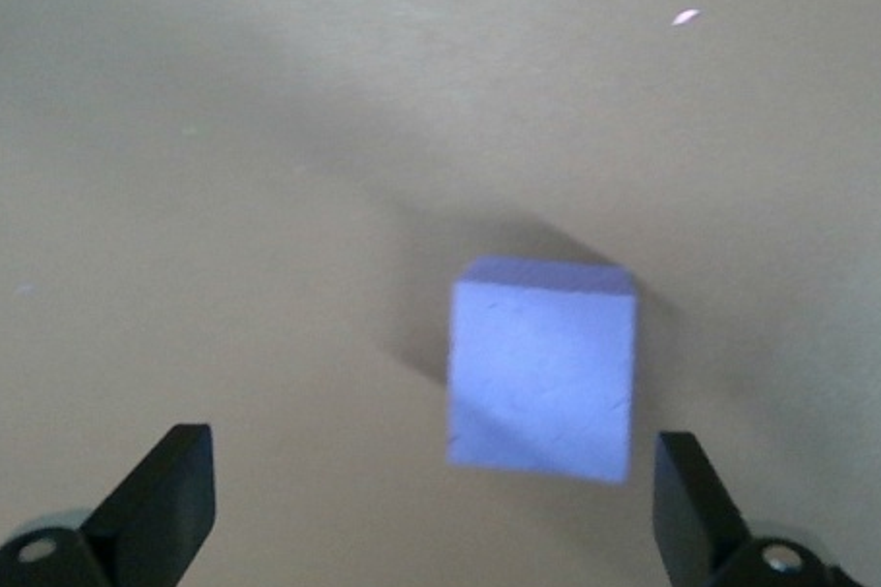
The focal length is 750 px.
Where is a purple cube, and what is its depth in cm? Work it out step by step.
Pixel: (545, 369)
Edges: (448, 362), (633, 374)
Size in the image = sqrt((633 - 448)^2 + (374 - 362)^2) = 185 px
True size: about 6.1 cm
Distance from the camera = focal length * true size / size in the image = 750 * 6.1 / 185 = 24.7 cm
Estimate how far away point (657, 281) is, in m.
0.298
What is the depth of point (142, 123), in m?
0.321
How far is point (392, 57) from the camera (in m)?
0.305
